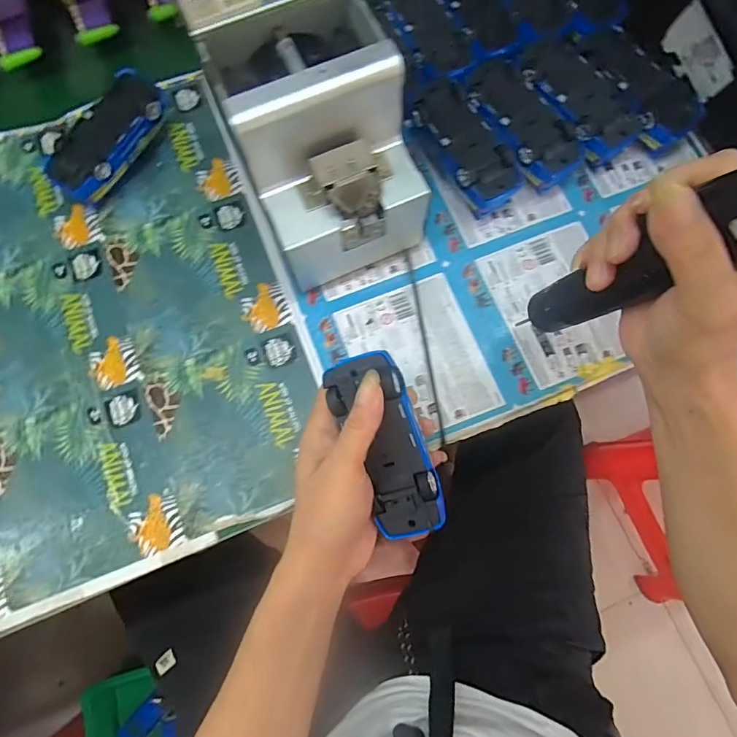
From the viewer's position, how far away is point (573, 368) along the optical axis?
39.7 cm

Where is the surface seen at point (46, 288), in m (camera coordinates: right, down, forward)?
(-0.296, -0.073, 0.419)

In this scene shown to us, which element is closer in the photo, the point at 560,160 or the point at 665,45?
the point at 560,160

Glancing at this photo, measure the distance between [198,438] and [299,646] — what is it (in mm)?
178

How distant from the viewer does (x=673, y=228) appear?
0.197 meters

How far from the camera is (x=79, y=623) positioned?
1.027 metres

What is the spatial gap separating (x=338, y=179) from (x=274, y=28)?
11.6cm

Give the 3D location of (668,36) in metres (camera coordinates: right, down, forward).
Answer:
(0.295, -0.327, 0.449)

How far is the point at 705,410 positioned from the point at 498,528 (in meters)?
0.331

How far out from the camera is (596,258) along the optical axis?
0.259m

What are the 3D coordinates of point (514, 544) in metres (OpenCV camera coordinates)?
(0.171, 0.206, 0.533)

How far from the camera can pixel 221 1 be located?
0.314 m

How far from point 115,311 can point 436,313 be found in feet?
0.955

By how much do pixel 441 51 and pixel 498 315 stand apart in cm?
26.1

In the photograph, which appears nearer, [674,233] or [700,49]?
[674,233]

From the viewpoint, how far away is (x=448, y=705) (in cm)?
38.7

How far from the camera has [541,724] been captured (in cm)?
40.6

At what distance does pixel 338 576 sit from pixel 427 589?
0.285 m

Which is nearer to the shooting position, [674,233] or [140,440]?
[674,233]

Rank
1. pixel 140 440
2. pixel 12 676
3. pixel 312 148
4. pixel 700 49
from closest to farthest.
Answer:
pixel 312 148, pixel 140 440, pixel 700 49, pixel 12 676

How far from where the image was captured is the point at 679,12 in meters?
0.429

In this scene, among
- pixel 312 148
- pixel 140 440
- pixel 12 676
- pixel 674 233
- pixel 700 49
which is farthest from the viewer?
pixel 12 676

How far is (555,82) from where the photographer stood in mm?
426
